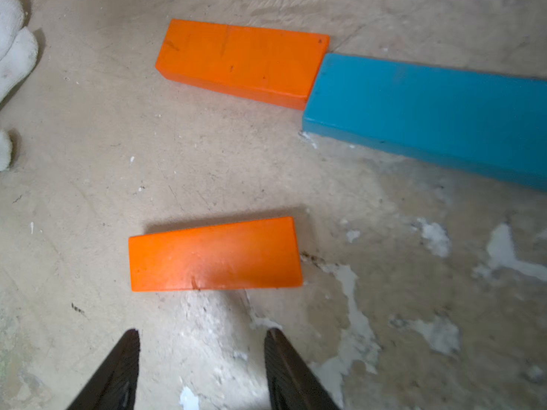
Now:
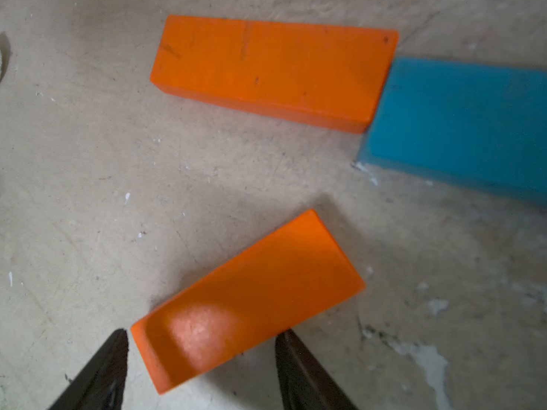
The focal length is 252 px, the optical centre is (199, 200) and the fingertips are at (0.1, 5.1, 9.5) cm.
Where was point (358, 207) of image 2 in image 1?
[302, 165]
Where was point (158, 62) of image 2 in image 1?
[161, 53]
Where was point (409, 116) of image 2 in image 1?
[331, 94]
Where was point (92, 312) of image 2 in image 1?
[98, 252]
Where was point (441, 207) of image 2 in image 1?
[359, 164]
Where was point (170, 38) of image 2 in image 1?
[172, 36]
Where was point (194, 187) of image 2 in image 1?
[184, 151]
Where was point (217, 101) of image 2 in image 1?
[203, 84]
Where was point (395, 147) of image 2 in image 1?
[321, 115]
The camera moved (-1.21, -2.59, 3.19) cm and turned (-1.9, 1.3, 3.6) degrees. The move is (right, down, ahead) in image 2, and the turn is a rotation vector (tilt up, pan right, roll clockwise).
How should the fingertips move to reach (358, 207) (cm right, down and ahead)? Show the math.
In image 1: (302, 165)
Lens distortion: small
Corrected for the turn = (302, 165) rotated by (1.9, -1.3, -3.6) degrees = (293, 151)
Disparity in x = 293 - 358 = -65 px
Pixels from centre = 293 - 199 = 94 px
Depth = (focal length * move right - pixels from centre * move ahead) / disparity = (252 * (-1.21) - 94 * 3.19) / (-65) = (-304.92 - 299.86) / (-65) = -604.78 / (-65) = 9.3 cm
Right of the camera = (x - centre x) * depth / focal length = (358 - 199) * 9.3 / 252 = 5.9 cm
Down from the camera = (y - centre y) * depth / focal length = (207 - 200) * 9.3 / 252 = 0.3 cm
From the fingertips = (right, down, depth) - fingertips = (5.9, 0.3, 9.3) - (0.1, 5.1, 9.5) = (5.8, -4.8, -0.2) cm
Is that point where the fingertips would close? no
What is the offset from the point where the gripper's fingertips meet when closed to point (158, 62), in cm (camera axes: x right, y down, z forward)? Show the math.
In image 1: (161, 53)
Lens distortion: small, but non-square pixels can throw off triangulation
Depth by eye ≈ 11.3 cm
Right of the camera ≈ -1.9 cm
Down from the camera ≈ -5.8 cm
From the fingertips = (right, down, depth) - fingertips = (-1.9, -5.8, 11.3) - (0.1, 5.1, 9.5) = (-2.0, -10.9, 1.8) cm
Is that point where the fingertips would close? no
